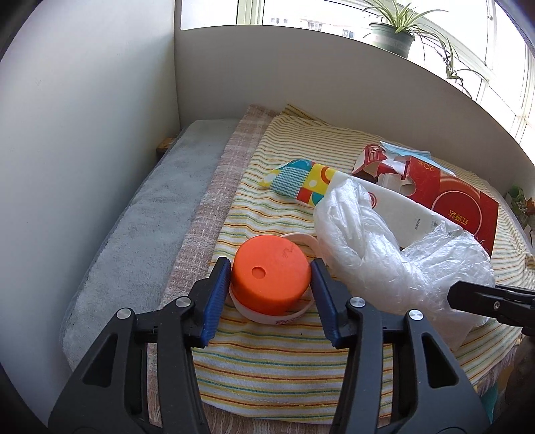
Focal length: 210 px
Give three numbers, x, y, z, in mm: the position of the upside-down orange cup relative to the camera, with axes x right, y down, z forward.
1, 33, 106
